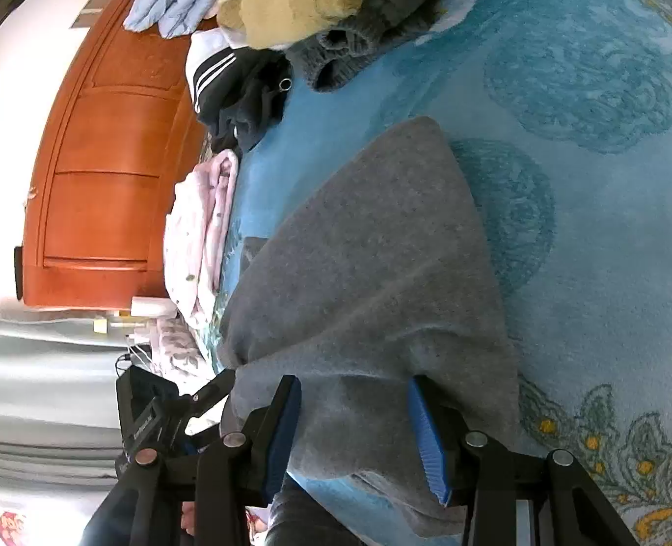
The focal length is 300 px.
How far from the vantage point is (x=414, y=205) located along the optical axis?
5.19 inches

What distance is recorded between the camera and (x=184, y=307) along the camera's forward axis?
498mm

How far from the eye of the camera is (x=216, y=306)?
1.647 feet

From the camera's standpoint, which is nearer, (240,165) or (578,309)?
(578,309)

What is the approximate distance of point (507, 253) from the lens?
0.428ft

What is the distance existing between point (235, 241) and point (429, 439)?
16.96 inches

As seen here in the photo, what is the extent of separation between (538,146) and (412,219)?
0.264ft

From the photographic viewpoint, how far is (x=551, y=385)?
0.102 metres

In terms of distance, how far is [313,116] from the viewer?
1.006 feet

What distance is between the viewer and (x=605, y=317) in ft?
0.286

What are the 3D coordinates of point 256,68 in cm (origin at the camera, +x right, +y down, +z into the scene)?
(-11.8, -30.1, 35.5)

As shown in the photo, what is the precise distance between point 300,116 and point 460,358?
33.2 cm

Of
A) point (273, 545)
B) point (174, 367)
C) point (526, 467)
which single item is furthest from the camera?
point (174, 367)

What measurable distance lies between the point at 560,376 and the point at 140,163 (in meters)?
1.024

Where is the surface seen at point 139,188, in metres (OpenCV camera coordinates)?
(-0.597, -0.273, 0.754)

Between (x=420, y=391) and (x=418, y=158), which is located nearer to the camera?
(x=420, y=391)

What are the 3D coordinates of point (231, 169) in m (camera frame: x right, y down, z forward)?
(-0.185, -0.185, 0.491)

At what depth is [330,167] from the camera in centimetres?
26.7

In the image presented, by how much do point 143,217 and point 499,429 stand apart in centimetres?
97.5

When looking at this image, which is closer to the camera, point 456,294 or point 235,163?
point 456,294

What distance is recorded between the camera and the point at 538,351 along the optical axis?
11.1 centimetres

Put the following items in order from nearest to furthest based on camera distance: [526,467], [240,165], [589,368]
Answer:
[526,467] → [589,368] → [240,165]

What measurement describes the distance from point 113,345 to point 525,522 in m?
1.216
